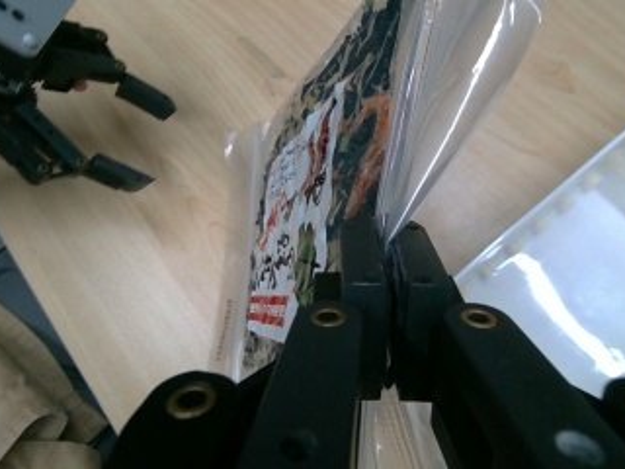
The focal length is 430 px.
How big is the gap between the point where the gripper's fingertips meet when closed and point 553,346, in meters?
0.23

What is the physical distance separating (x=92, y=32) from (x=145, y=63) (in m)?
0.09

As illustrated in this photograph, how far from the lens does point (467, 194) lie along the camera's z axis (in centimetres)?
31.0

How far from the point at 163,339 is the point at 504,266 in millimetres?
249

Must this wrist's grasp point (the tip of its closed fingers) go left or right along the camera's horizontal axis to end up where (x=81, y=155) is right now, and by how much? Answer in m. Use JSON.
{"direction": "left", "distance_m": 0.161}

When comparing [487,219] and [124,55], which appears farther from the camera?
[124,55]

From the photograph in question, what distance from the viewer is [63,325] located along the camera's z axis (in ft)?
1.08

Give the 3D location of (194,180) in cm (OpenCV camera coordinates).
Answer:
(-9.4, -4.3, 34.8)

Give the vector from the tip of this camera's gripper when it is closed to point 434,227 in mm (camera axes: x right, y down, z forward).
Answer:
(74, -11, 196)

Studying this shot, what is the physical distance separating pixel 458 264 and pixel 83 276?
0.28 meters

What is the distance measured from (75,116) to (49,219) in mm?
95

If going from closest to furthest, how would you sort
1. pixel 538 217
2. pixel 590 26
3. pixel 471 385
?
pixel 471 385 < pixel 538 217 < pixel 590 26

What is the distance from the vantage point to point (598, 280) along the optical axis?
277 mm

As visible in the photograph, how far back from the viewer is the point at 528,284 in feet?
0.93

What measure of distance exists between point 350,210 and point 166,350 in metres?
0.23

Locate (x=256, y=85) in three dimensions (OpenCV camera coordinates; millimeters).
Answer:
(-47, -128, 366)

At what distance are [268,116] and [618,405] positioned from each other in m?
0.33

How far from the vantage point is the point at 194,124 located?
0.36 meters

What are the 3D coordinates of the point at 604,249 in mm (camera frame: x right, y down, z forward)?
(204, 10, 281)

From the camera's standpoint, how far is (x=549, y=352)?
271 mm

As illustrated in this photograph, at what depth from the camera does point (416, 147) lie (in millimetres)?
99

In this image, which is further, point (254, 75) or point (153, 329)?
point (254, 75)

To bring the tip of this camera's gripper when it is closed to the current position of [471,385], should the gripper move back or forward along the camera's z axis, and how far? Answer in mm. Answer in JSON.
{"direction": "back", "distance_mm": 51}

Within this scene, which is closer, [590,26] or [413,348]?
[413,348]

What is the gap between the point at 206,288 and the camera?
32.1 centimetres

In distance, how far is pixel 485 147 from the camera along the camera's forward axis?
319 millimetres

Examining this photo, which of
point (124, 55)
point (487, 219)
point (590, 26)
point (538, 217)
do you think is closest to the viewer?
point (538, 217)
